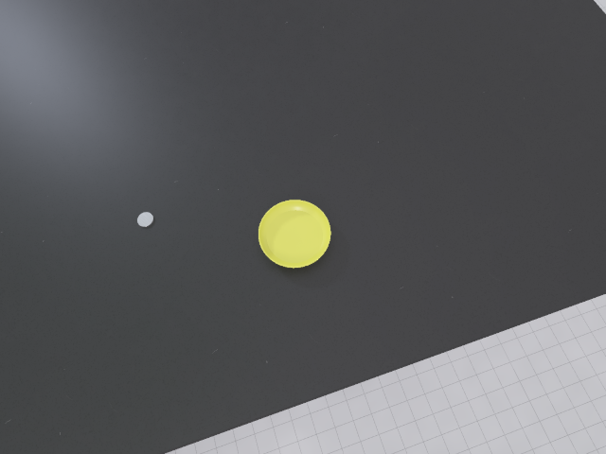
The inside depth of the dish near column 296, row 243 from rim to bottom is 1 centimetre.
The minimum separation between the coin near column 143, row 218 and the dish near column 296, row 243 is 13 centimetres.
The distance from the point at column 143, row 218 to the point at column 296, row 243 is 18 centimetres.
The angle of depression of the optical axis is 68 degrees.
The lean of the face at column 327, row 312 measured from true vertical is 90 degrees.
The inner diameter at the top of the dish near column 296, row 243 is 8 centimetres.
